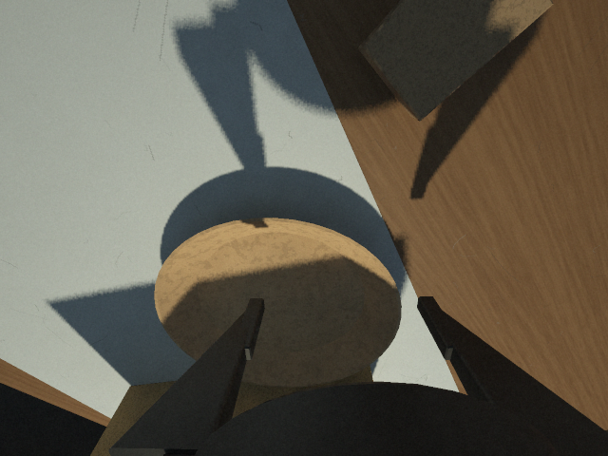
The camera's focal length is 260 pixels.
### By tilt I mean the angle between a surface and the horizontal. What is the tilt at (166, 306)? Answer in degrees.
47

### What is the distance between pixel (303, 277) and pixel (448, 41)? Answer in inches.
5.3

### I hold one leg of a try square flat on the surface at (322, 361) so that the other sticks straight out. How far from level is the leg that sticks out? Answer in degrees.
46

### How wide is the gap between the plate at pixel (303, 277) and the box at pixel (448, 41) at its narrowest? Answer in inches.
2.4

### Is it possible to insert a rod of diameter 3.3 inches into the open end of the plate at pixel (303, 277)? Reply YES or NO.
YES

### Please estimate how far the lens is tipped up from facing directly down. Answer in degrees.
32

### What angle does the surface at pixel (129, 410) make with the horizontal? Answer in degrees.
90

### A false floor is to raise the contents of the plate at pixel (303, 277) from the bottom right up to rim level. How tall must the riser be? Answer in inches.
0.7

